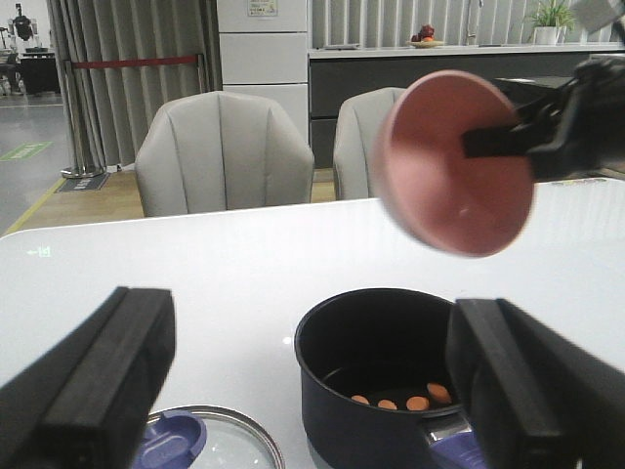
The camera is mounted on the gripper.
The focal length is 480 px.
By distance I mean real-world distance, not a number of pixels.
the point at 63,297 distance from the point at 547,287 - 659 millimetres
estimated depth of the point at 547,287 - 665 millimetres
farthest of the point at 287,231 and the point at 437,332 - The point at 287,231
depth reading for the point at 307,266 - 728 millimetres
direct distance the point at 287,231–the point at 65,305 - 367 millimetres
camera proximity the point at 65,305 vs the point at 345,151 - The point at 65,305
